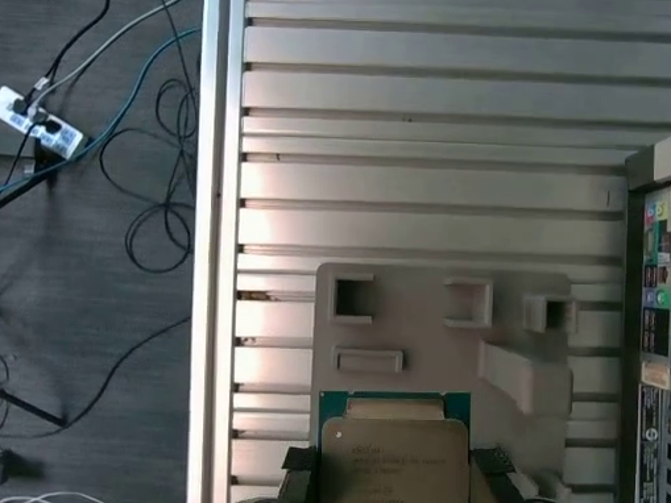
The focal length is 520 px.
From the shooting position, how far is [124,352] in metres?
1.29

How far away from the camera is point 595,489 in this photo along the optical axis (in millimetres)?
430

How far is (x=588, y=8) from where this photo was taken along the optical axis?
45.2cm

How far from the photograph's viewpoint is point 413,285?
1.440 feet

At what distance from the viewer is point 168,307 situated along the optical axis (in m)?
1.29

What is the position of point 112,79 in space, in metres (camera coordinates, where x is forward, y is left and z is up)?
(1.327, 0.550, 0.425)

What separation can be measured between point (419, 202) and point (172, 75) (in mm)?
1066

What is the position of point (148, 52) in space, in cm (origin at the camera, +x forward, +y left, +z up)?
(132.5, 46.2, 49.3)

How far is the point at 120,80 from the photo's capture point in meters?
1.33

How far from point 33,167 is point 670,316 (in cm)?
134.0

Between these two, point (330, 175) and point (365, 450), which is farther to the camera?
point (330, 175)

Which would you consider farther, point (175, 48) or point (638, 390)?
point (175, 48)

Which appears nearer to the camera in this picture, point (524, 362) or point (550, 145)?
point (524, 362)

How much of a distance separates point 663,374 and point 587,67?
266 mm

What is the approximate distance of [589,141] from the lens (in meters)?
0.45

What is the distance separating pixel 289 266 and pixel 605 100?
0.31 meters

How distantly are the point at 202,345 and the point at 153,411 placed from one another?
3.112 feet

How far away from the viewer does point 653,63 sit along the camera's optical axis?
0.45 meters

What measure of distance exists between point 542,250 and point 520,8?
214 millimetres

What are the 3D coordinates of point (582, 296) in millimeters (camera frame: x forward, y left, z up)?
(439, -214, -39)

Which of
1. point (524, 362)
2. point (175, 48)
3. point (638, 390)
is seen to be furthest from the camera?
point (175, 48)

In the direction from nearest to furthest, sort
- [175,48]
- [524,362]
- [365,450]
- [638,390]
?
1. [365,450]
2. [524,362]
3. [638,390]
4. [175,48]

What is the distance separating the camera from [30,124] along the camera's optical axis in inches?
50.33
